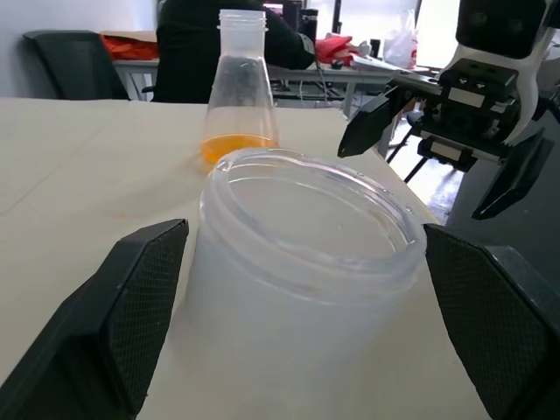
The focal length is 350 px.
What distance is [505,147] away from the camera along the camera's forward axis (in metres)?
0.206

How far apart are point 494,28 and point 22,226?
1.214 feet

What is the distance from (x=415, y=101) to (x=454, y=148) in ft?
0.142

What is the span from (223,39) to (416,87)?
0.787 feet

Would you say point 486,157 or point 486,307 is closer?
point 486,307

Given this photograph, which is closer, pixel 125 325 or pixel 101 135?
pixel 125 325

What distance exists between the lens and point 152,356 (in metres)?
0.073

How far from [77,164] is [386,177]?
371mm

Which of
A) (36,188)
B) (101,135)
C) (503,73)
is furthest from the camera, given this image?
(101,135)

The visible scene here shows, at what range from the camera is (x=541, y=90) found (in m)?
0.213

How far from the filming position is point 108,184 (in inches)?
14.53

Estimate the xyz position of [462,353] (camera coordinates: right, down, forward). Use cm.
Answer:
(4.2, 3.3, 7.7)

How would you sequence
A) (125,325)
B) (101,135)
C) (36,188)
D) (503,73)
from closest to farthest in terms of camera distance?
(125,325) → (503,73) → (36,188) → (101,135)

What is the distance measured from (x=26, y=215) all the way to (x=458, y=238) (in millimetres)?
350

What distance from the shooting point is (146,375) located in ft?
0.230

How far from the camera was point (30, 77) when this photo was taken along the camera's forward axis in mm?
987

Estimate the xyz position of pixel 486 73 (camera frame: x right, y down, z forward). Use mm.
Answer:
(122, -80, 200)

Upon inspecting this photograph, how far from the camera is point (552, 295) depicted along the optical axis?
0.062m

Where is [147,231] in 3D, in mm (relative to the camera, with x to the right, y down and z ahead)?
(-32, 5, 85)

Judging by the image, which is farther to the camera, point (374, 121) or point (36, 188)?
point (36, 188)

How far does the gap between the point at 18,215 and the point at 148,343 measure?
313mm

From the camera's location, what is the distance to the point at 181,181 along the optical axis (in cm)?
38.2

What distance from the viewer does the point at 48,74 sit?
3.470ft
